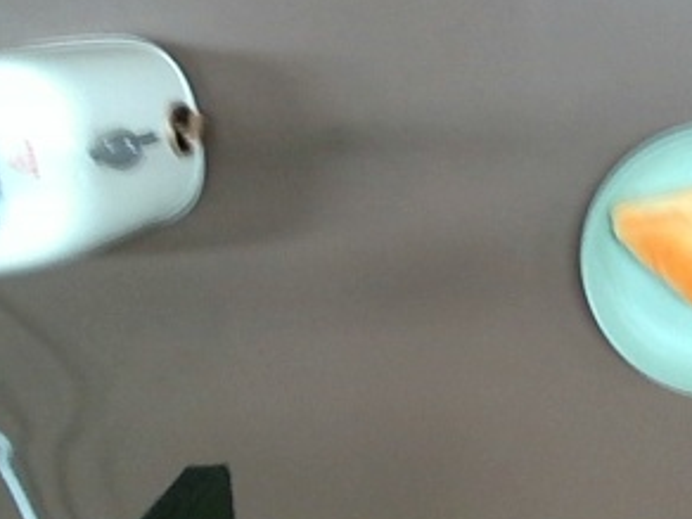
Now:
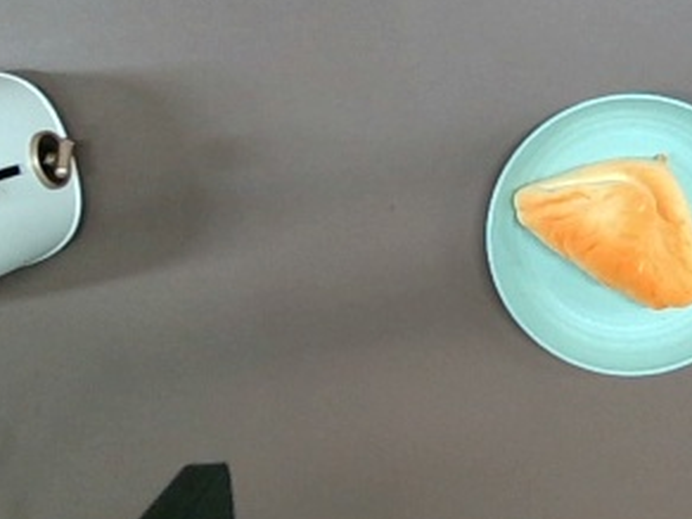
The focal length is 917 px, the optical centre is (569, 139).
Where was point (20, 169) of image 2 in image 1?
[156, 135]
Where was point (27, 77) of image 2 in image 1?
[164, 47]
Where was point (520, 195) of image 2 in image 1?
[619, 209]
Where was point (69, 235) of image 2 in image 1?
[192, 201]
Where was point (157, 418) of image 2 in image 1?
[247, 382]
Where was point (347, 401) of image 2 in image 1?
[428, 387]
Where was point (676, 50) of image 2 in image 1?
out of view
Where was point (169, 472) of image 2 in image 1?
[252, 435]
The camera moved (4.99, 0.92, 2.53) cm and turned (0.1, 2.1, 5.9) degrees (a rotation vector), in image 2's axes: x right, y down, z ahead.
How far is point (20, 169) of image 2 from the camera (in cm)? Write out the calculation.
In image 1: (156, 135)
Lens distortion: too large to triangulate
Estimated depth ≈ 57.2 cm
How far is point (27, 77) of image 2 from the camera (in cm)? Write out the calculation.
In image 1: (164, 47)
Lens distortion: small
Corrected for the turn = (164, 47) rotated by (-0.1, -2.1, -5.9) degrees = (116, 92)
Shift in x = 116 − 27 = 89 px
Pixels from centre = 116 − 569 = -453 px
Depth = (focal length × move right − pixels from centre × move ahead) / shift = (917 × 4.99 − (-453) × 2.53) / 89 = (4575.83 − (-1146.09)) / 89 = 5721.92 / 89 = 64.3 cm
